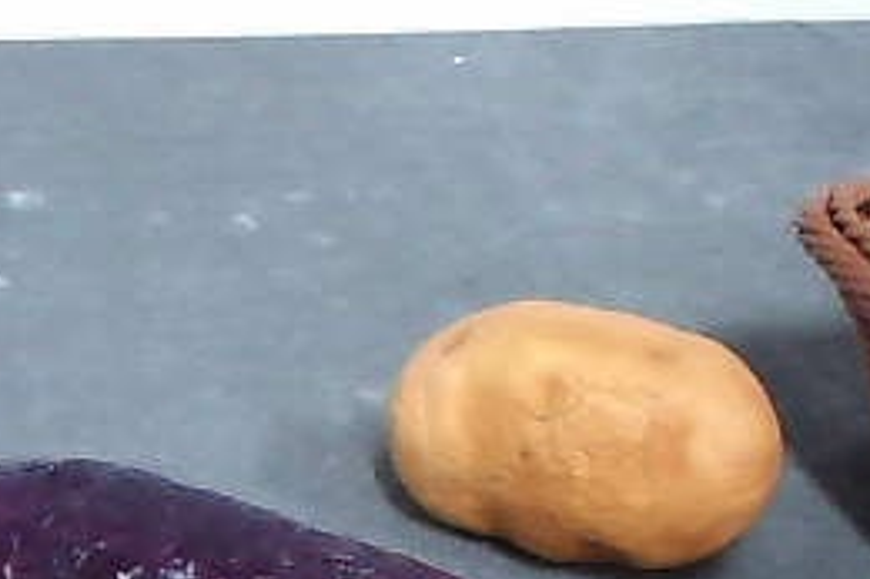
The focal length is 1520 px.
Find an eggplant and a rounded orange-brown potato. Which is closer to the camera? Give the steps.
Eggplant: pixel (122, 573), depth ≈ 30.8 cm
Rounded orange-brown potato: pixel (567, 430), depth ≈ 34.2 cm
Compare the depths: 30.8 < 34.2
Closer to the camera: eggplant
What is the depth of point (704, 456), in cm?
33.6
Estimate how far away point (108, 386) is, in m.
0.437
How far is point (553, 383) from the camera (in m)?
0.344
